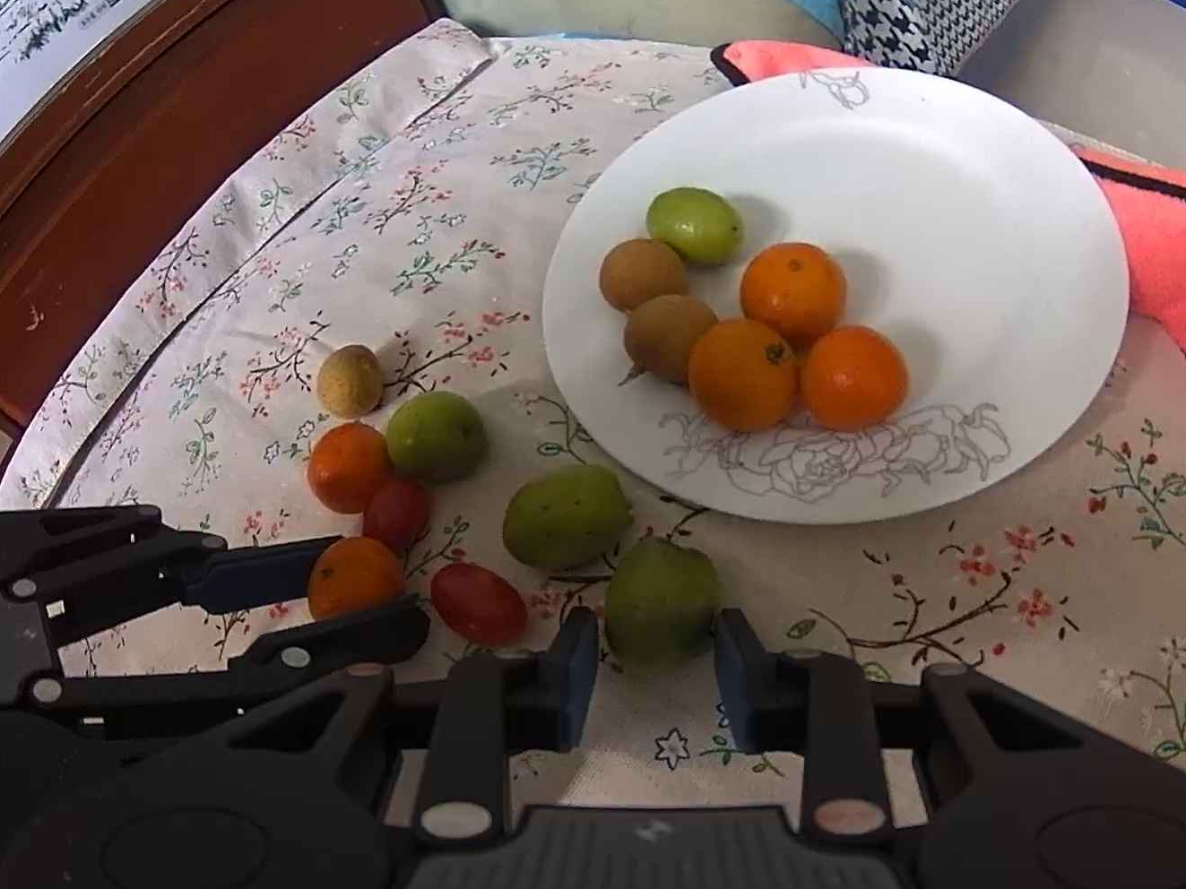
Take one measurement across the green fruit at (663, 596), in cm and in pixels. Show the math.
Actual size ≈ 2.8 cm
Opposite edges: (639, 664), (682, 547)
Size in the image = √((682 - 639)² + (664 - 547)²) = 125 px
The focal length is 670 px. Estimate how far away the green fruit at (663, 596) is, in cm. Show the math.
Depth = focal length · actual size / size in the image = 670 · 2.8 / 125 = 15.0 cm
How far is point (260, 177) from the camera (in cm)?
35.1
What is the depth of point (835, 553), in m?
0.177
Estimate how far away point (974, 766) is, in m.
0.061
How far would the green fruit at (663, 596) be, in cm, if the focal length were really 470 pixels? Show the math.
Depth = focal length · actual size / size in the image = 470 · 2.8 / 125 = 10.5 cm
